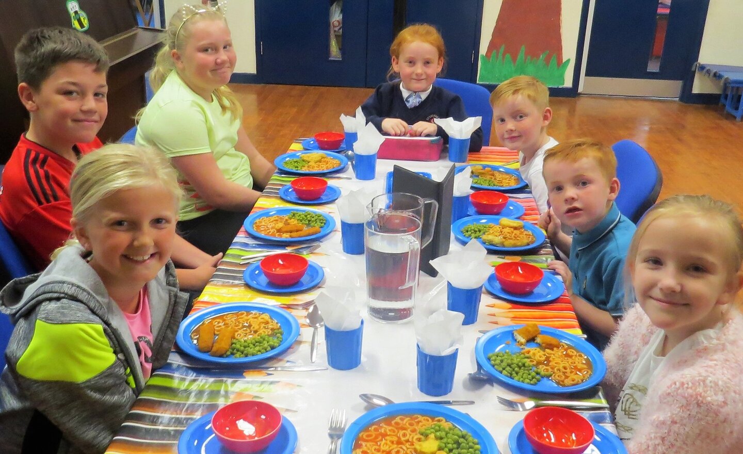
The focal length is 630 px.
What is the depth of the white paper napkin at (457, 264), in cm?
127.3
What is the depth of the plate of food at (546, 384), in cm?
115.0
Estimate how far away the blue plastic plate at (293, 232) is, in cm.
172.9
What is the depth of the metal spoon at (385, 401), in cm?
105.4
